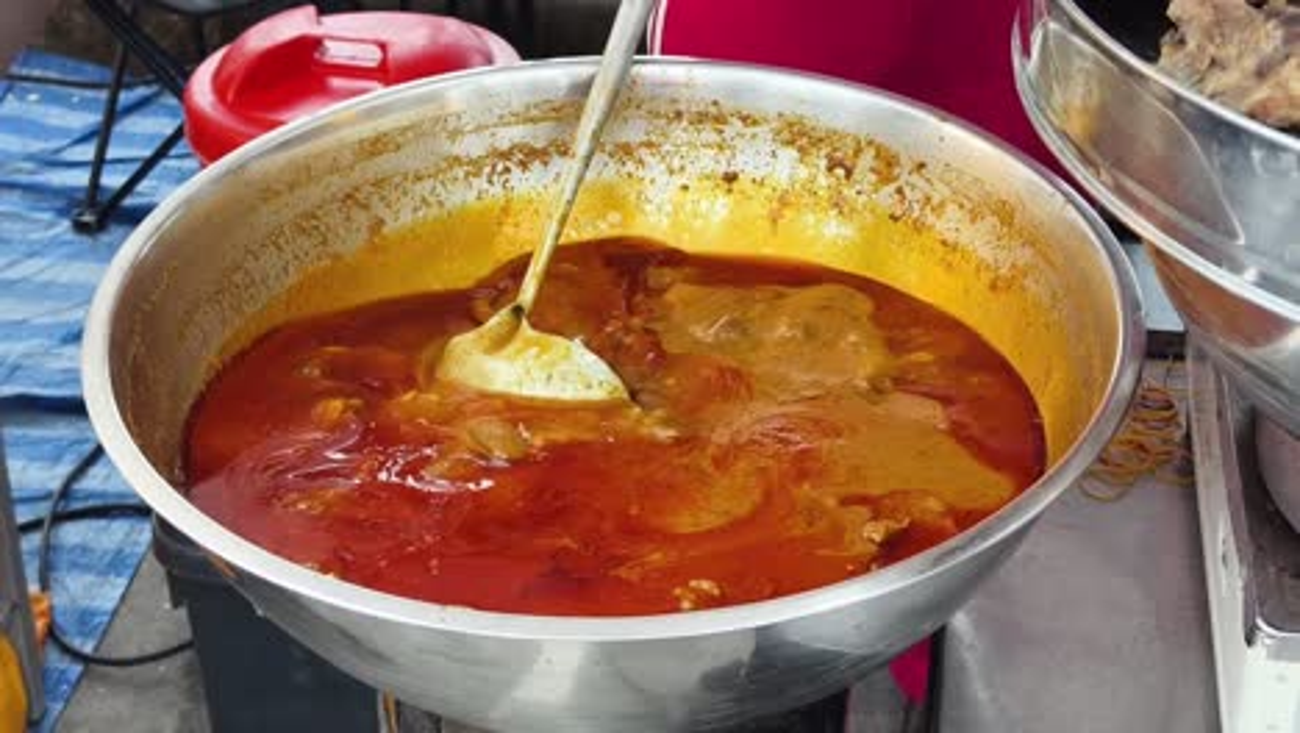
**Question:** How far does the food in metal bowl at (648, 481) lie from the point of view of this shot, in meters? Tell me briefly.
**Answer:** Looks like 1.37 m.

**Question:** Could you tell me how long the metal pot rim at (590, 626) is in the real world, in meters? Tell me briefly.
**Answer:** It measures roughly 0.49 m.

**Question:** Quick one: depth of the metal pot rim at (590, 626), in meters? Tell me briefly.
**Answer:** It's about 1.11 m away.

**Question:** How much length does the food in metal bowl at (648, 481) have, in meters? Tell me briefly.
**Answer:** I'd guess 0.49 m.

